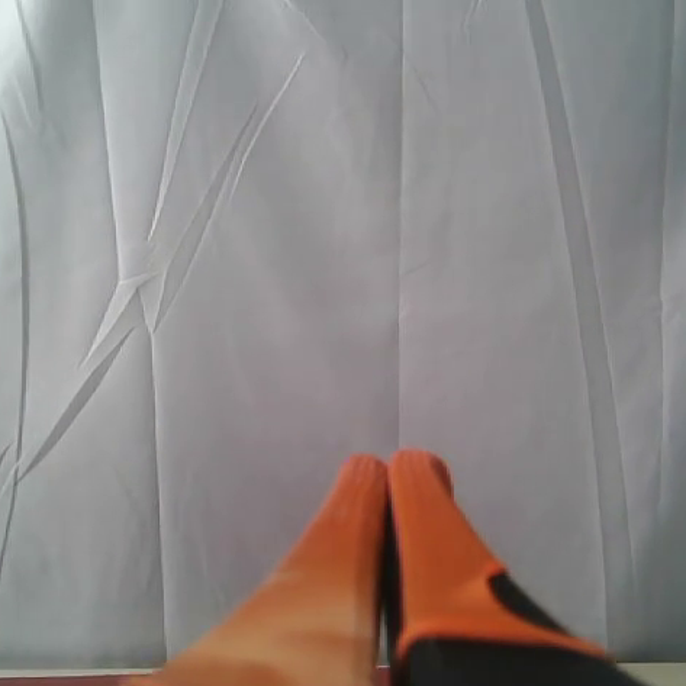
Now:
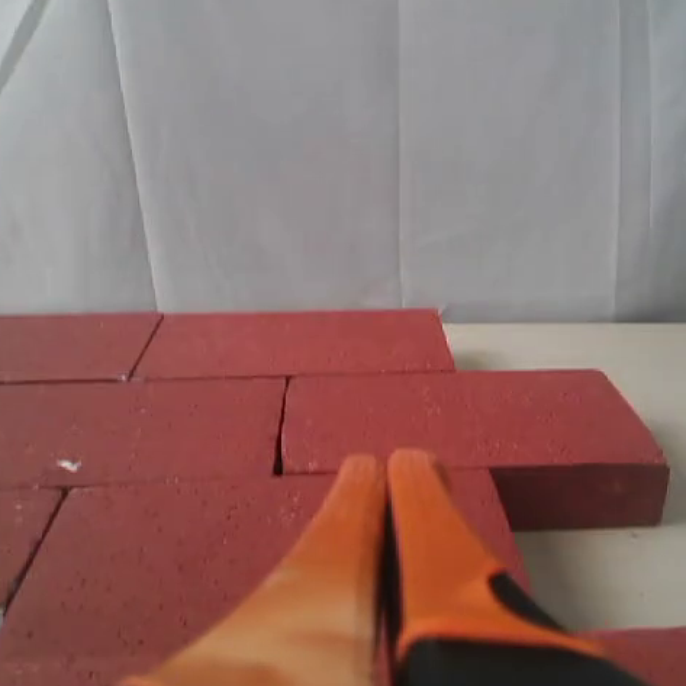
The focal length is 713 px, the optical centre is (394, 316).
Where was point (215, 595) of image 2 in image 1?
out of view
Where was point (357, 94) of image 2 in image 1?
[363, 451]
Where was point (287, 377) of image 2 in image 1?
out of view
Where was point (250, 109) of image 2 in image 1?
[268, 463]
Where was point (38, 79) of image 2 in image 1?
[85, 441]
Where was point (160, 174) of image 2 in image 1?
[183, 519]
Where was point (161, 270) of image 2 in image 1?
[175, 606]
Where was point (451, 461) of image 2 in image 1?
out of view
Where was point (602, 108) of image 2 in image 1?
[580, 462]
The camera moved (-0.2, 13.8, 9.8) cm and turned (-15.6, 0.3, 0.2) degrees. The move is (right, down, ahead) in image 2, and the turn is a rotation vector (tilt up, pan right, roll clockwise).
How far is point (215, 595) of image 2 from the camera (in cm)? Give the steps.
Match in image 1: out of view, so can't triangulate
Depth by eye ~ 33.1 cm
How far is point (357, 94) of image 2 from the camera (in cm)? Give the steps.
Match in image 1: (363, 451)
Lens distortion: small
Corrected for the turn = (363, 451) rotated by (15.6, -0.3, -0.2) degrees = (360, 255)
Disparity in y = 255 - 94 = 161 px
Pixels from centre = 255 - 316 = -61 px
Depth = (focal length * move down - pixels from centre * move ahead) / disparity = (713 * 13.8 - (-61) * 9.8) / 161 = (9839.4 - (-597.8)) / 161 = 10437.2 / 161 = 64.8 cm
